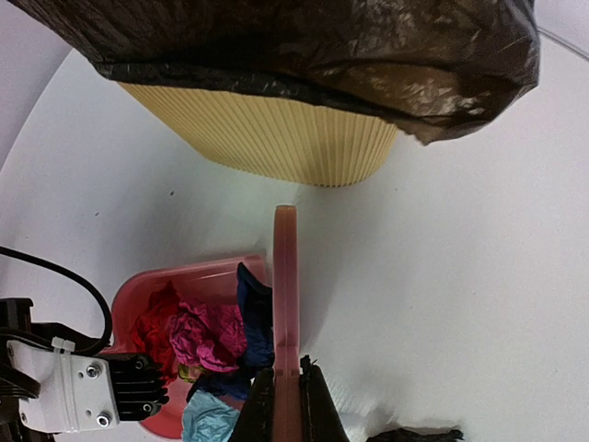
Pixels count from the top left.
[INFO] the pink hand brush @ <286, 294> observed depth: 10.8 cm.
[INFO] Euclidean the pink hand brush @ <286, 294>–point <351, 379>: 15.8 cm.
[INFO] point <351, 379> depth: 22.2 cm.
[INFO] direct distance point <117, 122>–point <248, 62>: 29.8 cm.
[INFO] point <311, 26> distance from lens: 7.3 cm.
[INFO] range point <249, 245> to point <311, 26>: 20.4 cm.
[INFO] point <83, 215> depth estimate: 29.5 cm.
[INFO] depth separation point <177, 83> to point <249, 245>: 15.0 cm.
